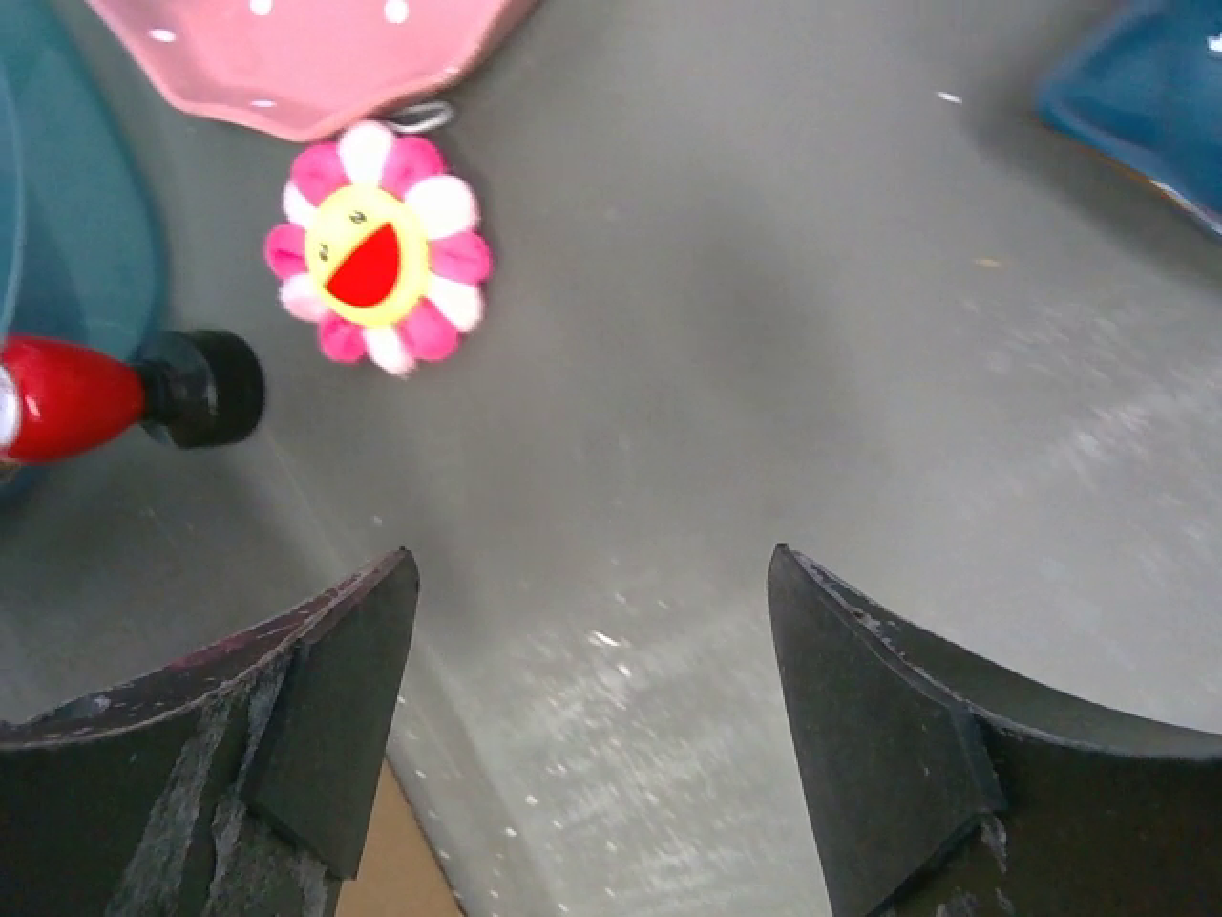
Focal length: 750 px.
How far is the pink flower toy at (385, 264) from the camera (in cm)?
21.0
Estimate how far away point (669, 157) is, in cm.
20.0
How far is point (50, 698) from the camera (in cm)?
32.6
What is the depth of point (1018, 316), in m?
0.177
